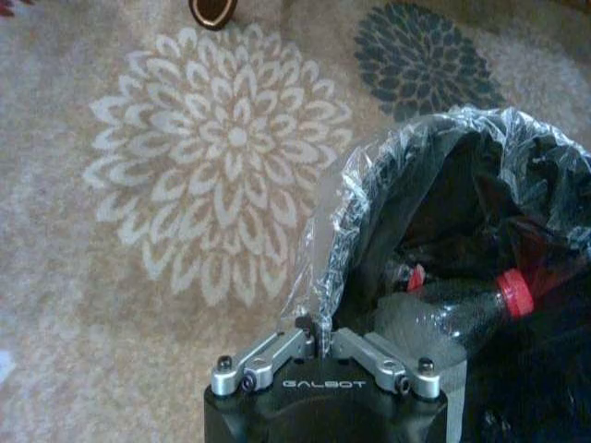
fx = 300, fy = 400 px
> Give me the range from the camera to the spot at pixel <102, 321>. Report lengths in centimeters.
37.4
> please estimate depth for the spot at pixel <34, 264>
Report lengths in centimeters.
37.8
> Find the depth of the spot at pixel <324, 350>. Report lengths in centimeters.
16.1
> distance camera the spot at pixel <529, 71>
Report lengths in centimeters.
77.6
> Looking at this photo, is the spot at pixel <56, 190> or the spot at pixel <458, 282> farther from where the picture was taken?
spot at pixel <56, 190>
> How far away from the viewer does the spot at pixel <222, 225> sit, in centimeters?
45.2
> Estimate the distance that separates the spot at pixel <56, 190> and the spot at pixel <324, 350>. Report lengths in centimeters.
44.3
